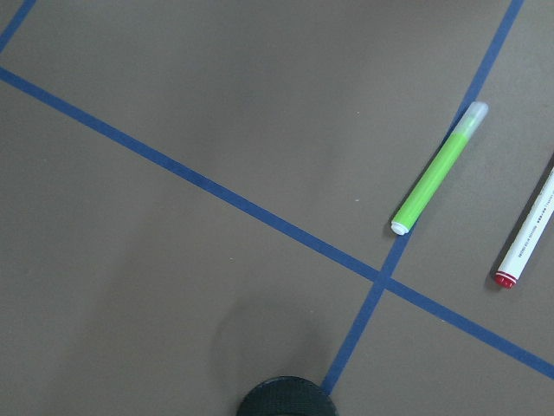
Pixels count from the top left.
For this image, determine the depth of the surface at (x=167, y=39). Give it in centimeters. It's roughly 36.2 centimeters from the lens.
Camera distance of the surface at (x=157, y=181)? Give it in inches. About 13.5 inches from the camera.
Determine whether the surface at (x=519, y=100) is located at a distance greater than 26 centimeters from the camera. Yes
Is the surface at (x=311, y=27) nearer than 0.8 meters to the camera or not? Yes
